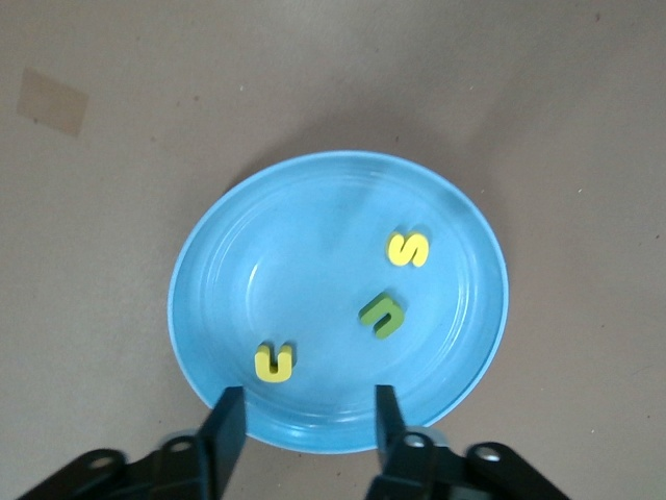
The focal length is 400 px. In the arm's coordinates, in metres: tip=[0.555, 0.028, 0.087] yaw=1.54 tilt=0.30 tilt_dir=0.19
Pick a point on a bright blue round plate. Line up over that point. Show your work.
Bright blue round plate: pixel (313, 229)
Going straight down, the gripper lands at: (308, 301)
Error right in the picture ≈ 0.005 m
Error up in the picture ≈ 0.045 m
Picture right, in the arm's axes = (cos(yaw), sin(yaw)) = (cos(1.54), sin(1.54)) = (0.031, 1.000)
Picture up, in the arm's axes = (-sin(yaw), cos(yaw)) = (-1.000, 0.031)
Move = error right × picture right + error up × picture up = 0.005 × (0.031, 1.000) + 0.045 × (-1.000, 0.031) = (-0.045, 0.006) m
Goal = tip + move = (0.555, 0.028) + (-0.045, 0.006) = (0.510, 0.034) m
Length of the move = √((-0.045)² + 0.006²) = 0.045 m
Lined up before moving (within 0.02 m)? 0.045 ≥ 0.02, so no
